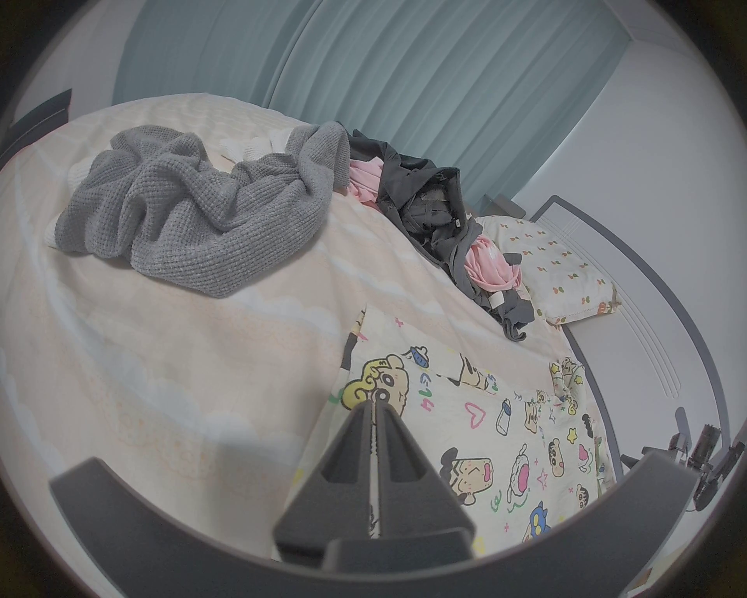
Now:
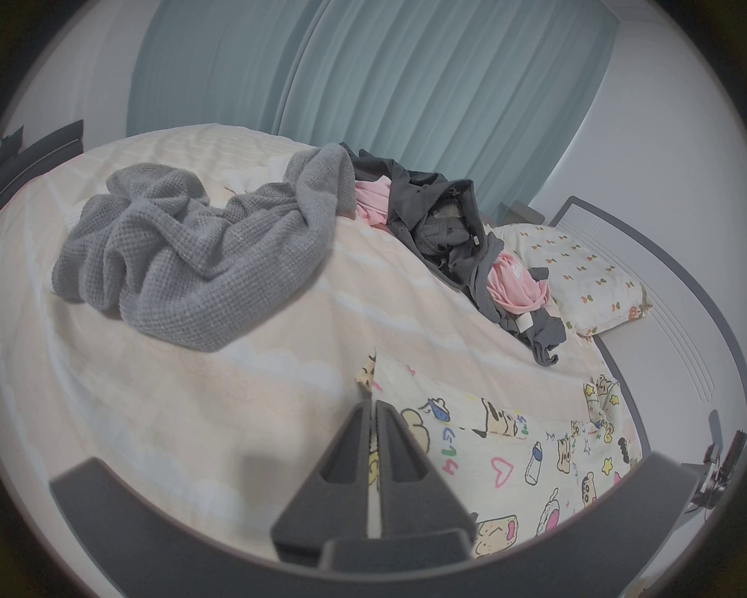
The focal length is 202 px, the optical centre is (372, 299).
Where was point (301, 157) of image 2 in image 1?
[302, 132]
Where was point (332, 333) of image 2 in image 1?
[330, 288]
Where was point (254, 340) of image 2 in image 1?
[262, 289]
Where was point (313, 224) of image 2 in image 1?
[317, 192]
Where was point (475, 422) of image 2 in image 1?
[451, 371]
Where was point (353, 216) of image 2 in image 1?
[344, 193]
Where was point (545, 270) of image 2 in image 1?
[519, 256]
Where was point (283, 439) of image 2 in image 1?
[290, 370]
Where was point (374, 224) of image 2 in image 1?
[364, 201]
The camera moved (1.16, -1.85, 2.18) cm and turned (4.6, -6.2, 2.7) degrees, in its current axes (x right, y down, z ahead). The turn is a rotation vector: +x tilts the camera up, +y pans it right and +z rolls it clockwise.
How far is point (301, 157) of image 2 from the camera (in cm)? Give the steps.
In image 1: (302, 132)
Lens distortion: too large to triangulate
Depth by eye ≈ 21.5 cm
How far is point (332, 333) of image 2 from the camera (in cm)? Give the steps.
In image 1: (330, 288)
Lens distortion: small
Without the rotation = (330, 288) rotated by (-4.6, 6.2, -2.7) degrees = (352, 306)
Disparity in y = 306 − 333 = -27 px
Pixels from centre = 306 − 299 = 7 px
Depth = (focal length × move down − pixels from centre × move ahead) / disparity = (202 × (-1.85) − 7 × 2.18) / (-27) = (-373.7 − 15.26) / (-27) = -388.96 / (-27) = 14.4 cm
